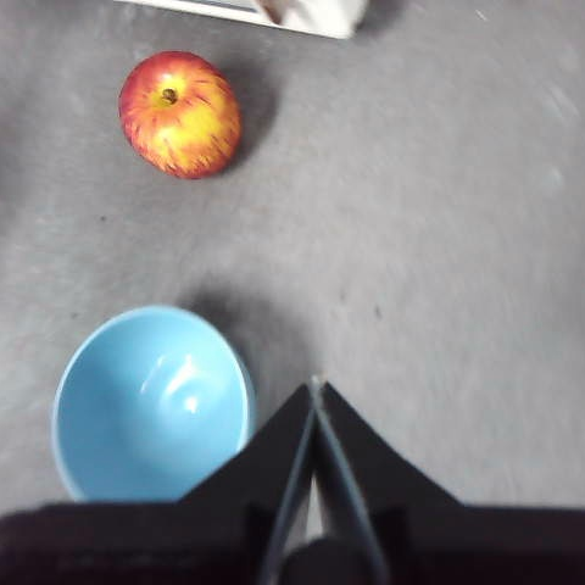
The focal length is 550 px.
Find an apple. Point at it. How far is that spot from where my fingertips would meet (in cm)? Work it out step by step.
Where the fingertips would meet: at (317, 396), depth ~ 13.4 cm
Apple: at (180, 112), depth ~ 33.2 cm
Forward = object depth - fingertip depth = 33.2 - 13.4 = 19.8 cm
Right of the fingertips ~ -8.2 cm
Down from the fingertips ~ -13.3 cm
Straight-line distance = sqrt(forward**2 + right**2 + down**2) = sqrt(19.8**2 + (-8.2)**2 + (-13.3)**2) = 25.2 cm
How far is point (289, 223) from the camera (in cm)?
36.7
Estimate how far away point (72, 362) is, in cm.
32.7
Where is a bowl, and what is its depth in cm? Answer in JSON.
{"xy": [150, 408], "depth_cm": 36.7}
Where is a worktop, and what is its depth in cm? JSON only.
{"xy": [505, 244], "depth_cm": 32.5}
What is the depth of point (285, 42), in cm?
39.2
